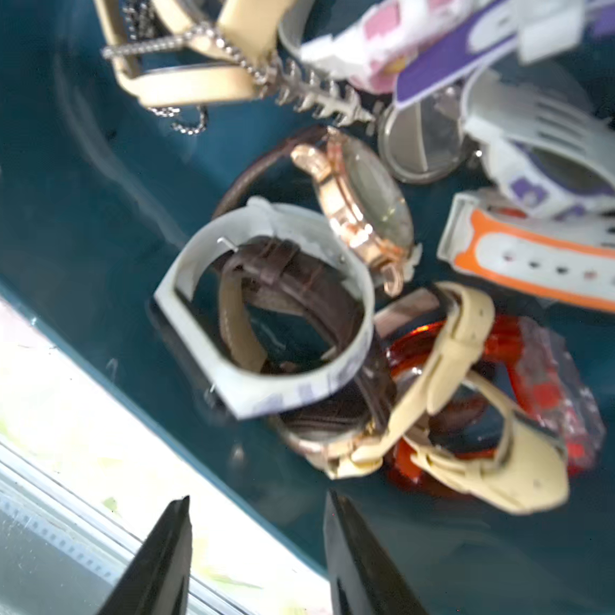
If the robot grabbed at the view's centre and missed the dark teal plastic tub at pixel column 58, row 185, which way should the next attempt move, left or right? left
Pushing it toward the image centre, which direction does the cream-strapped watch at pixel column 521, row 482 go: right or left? left
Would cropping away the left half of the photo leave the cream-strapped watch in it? yes
